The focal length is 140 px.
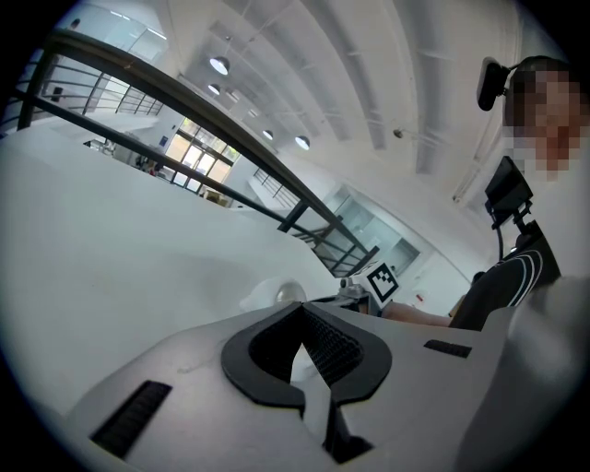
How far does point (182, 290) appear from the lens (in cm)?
17.4

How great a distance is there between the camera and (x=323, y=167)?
4.902 metres

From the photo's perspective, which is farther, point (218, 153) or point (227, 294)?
point (218, 153)

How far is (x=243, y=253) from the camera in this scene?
36.5 cm

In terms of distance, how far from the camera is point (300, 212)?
86.3 cm

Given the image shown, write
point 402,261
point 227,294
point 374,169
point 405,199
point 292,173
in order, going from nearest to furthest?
point 227,294, point 292,173, point 405,199, point 374,169, point 402,261

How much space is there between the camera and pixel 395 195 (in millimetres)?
3344

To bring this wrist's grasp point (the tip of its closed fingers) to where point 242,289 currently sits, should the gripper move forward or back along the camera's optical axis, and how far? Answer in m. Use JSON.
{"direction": "forward", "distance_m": 0.155}

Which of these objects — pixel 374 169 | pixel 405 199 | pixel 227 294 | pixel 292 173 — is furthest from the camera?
pixel 374 169

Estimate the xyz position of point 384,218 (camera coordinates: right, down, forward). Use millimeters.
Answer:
(3297, -620, 4738)

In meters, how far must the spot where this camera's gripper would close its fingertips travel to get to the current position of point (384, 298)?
0.172

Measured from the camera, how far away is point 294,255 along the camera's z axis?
0.602 metres

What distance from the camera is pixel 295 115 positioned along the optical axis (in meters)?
4.535

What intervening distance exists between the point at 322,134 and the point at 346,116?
1.690 metres

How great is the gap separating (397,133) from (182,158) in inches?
308.87

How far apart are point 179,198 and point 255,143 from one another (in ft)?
1.135

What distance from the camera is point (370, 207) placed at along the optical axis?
5026mm

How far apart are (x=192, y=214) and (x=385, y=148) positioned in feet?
16.806

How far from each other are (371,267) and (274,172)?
570 mm

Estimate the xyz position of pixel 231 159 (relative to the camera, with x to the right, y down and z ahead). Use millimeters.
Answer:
(-3399, -3966, 6304)

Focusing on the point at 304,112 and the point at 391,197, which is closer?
the point at 391,197

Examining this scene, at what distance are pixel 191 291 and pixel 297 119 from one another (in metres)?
6.628

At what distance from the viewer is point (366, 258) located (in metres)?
3.426

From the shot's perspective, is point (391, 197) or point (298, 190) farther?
point (391, 197)

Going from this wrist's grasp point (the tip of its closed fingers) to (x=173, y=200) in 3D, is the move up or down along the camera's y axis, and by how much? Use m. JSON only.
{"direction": "up", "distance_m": 0.149}

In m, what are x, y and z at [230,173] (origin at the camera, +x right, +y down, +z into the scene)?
(-3.266, -2.990, 6.042)

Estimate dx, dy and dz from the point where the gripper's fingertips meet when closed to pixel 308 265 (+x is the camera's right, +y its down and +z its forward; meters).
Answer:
(0.041, 0.084, 0.504)
